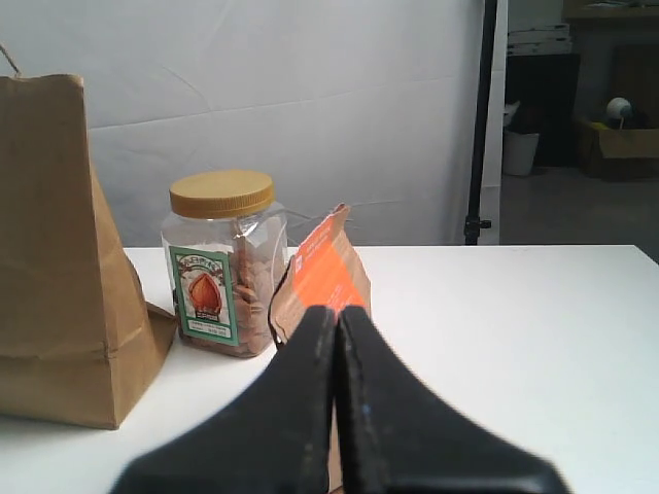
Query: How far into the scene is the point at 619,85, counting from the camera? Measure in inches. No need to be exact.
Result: 121 inches
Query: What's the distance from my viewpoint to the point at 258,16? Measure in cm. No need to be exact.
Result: 87 centimeters
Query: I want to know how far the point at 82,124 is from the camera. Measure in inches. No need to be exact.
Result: 14 inches
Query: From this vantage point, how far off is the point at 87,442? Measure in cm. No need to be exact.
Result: 39 centimeters
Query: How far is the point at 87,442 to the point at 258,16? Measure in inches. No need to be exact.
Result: 28 inches
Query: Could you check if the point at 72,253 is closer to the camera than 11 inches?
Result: no
